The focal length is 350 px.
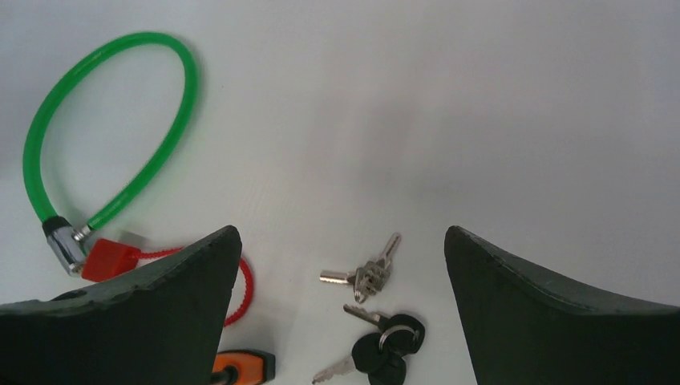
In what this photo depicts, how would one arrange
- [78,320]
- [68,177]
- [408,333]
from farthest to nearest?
1. [68,177]
2. [408,333]
3. [78,320]

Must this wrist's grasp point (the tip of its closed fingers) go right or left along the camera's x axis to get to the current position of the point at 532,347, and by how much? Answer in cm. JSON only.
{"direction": "right", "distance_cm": 4.5}

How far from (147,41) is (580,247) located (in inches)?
17.48

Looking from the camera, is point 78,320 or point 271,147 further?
point 271,147

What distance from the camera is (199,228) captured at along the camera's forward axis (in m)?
0.278

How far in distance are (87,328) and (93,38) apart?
478mm

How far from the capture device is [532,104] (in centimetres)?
25.3

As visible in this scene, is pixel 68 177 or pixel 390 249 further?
pixel 68 177

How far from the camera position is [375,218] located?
24.8 cm

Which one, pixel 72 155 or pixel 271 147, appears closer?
pixel 271 147

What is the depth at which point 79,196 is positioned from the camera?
12.63 inches

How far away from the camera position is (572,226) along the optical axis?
21.7cm

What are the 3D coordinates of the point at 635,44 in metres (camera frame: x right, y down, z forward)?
(0.216, -0.110, 0.252)

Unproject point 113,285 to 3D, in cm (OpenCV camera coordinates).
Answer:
(-5.8, 2.3, 8.6)

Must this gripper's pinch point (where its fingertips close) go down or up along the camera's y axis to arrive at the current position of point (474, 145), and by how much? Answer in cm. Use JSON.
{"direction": "up", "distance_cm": 5.3}

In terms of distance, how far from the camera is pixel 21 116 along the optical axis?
1.262 feet

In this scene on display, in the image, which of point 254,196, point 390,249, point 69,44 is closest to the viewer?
point 390,249

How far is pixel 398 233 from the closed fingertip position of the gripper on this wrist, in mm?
100

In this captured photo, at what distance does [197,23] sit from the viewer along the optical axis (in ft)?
1.229

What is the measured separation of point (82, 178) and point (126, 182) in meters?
0.053

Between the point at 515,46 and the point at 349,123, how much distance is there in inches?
5.76

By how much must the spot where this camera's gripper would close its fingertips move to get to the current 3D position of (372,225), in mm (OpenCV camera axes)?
(22, 5, 98)

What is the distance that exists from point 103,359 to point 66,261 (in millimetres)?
276

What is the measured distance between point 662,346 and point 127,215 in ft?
1.128

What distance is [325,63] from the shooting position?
31.2 centimetres

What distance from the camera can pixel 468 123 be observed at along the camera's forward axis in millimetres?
259

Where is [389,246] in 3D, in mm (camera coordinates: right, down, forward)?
(32, 37, 238)
